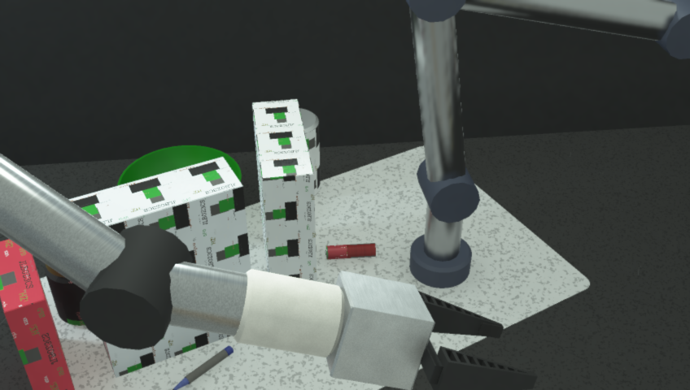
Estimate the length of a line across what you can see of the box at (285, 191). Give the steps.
True size ~ 5.9 cm
Opposite edges: (259, 194), (314, 189)
Size in the image = sqrt((314 - 259)**2 + (194 - 189)**2) = 55 px
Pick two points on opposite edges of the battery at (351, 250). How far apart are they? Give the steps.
True size ~ 6.5 cm
Opposite edges: (325, 252), (375, 249)
Size in the image = sqrt((375 - 325)**2 + (252 - 249)**2) = 50 px
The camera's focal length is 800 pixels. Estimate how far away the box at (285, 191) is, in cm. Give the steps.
Depth = focal length * true size / size in the image = 800 * 5.9 / 55 = 85.8 cm
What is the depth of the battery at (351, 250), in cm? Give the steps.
Depth = focal length * true size / size in the image = 800 * 6.5 / 50 = 104.0 cm
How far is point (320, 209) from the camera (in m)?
1.137
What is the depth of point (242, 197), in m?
0.836
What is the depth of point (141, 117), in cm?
146.6
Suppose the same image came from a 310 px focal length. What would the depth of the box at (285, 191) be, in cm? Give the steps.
Depth = focal length * true size / size in the image = 310 * 5.9 / 55 = 33.3 cm
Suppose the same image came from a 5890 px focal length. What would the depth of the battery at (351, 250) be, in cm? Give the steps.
Depth = focal length * true size / size in the image = 5890 * 6.5 / 50 = 765.7 cm
